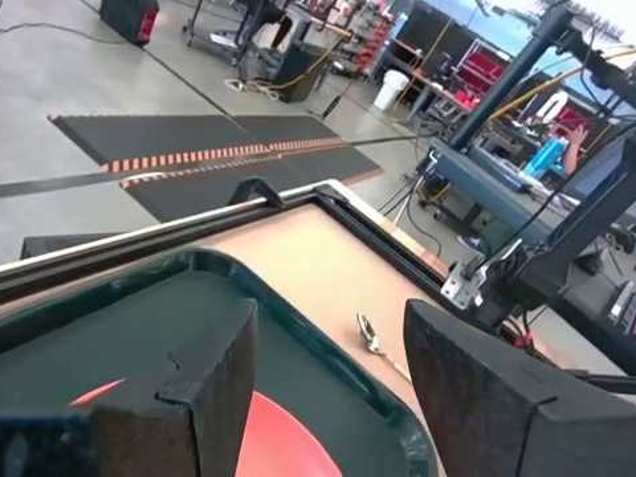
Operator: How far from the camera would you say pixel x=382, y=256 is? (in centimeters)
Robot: 80.0 centimeters from the camera.
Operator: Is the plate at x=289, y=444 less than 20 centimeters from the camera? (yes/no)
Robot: No.
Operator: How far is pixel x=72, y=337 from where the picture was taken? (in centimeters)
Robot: Estimated at 37.5 centimeters.
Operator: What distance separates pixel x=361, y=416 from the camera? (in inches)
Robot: The depth is 18.3 inches.
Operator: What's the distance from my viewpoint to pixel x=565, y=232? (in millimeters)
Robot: I'd estimate 647 millimeters.
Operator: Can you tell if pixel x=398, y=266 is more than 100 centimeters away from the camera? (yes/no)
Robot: No.
